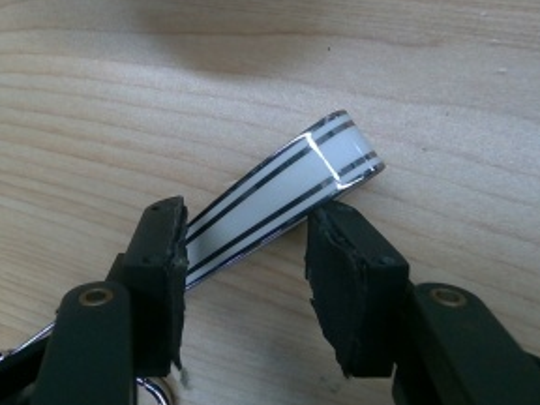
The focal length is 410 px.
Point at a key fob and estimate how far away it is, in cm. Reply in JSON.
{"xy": [278, 182], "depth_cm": 11.1}
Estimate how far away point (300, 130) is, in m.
0.118
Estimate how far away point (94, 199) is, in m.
0.136
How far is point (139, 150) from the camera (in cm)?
13.2
